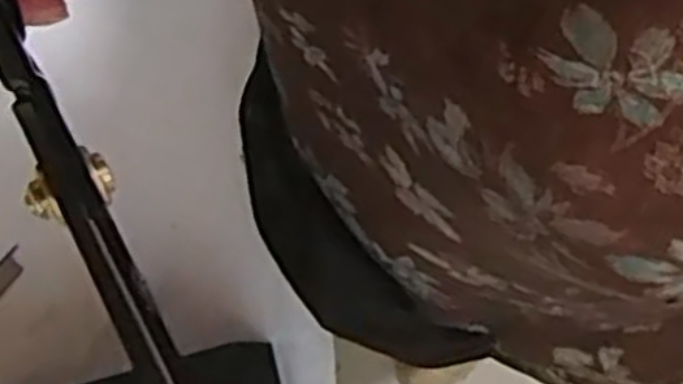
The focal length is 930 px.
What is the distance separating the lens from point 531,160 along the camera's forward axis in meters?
0.234

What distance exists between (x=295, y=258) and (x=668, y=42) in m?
0.401

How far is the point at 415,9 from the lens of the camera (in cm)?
25.1

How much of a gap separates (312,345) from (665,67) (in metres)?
0.546

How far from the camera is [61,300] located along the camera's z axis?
2.370 ft

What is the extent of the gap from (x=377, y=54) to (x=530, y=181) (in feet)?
0.224

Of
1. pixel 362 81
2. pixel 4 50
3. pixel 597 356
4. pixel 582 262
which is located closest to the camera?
pixel 4 50

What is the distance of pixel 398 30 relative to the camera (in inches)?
10.34

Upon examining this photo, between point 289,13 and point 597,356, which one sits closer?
point 289,13

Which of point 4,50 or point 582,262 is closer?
point 4,50

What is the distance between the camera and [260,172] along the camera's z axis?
580 millimetres

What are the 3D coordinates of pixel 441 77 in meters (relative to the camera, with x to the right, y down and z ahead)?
(0.028, -0.031, 0.253)

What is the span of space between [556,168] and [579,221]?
1.6 cm

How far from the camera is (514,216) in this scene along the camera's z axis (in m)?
0.253

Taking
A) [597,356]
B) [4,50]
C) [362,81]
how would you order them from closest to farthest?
[4,50]
[362,81]
[597,356]

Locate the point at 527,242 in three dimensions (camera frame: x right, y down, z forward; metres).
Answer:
(0.052, 0.014, 0.258)

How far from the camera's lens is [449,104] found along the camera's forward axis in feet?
0.830

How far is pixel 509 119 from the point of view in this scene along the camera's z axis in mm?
233

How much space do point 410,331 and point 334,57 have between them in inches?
11.07

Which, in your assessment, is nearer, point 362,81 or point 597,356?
point 362,81

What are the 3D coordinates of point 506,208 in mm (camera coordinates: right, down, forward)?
(45, 5, 252)

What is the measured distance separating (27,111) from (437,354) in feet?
1.247

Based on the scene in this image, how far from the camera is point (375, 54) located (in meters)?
0.281
